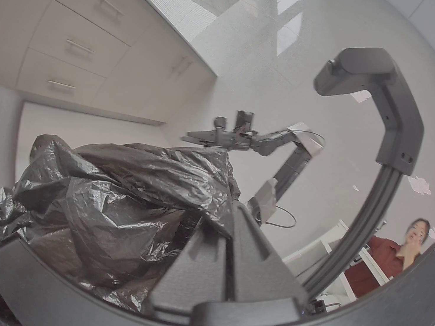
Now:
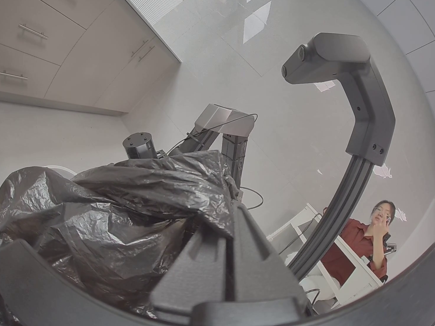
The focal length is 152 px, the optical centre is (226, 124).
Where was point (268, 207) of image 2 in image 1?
[299, 225]
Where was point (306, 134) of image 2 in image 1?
[342, 148]
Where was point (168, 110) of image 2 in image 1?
[205, 121]
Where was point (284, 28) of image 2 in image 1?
[317, 39]
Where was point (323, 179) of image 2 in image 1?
[359, 196]
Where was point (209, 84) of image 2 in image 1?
[244, 96]
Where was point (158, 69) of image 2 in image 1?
[195, 82]
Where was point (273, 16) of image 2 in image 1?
[305, 27]
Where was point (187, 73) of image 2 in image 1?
[223, 86]
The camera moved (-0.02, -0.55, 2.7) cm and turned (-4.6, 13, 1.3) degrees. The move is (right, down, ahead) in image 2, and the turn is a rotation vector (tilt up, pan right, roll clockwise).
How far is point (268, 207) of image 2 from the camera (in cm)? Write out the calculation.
Same point in image 1: (299, 225)
Lens distortion: too large to triangulate
Depth by eye ≈ 115.7 cm
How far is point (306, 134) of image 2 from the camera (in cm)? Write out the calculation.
Same point in image 1: (342, 148)
Lens distortion: too large to triangulate
Depth by eye ≈ 115.4 cm
